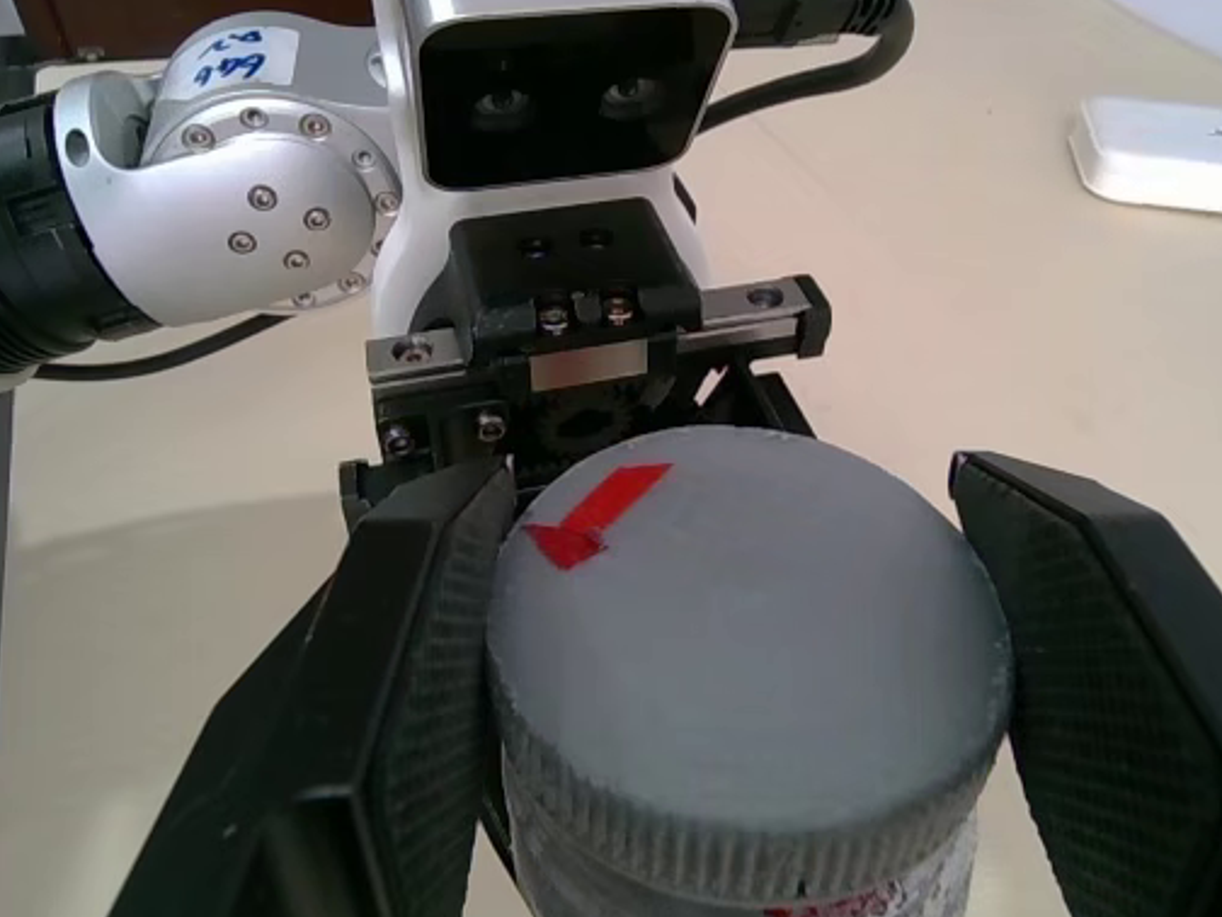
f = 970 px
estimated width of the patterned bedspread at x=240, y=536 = not in frame
grey ribbed lid pixel = x=726, y=627
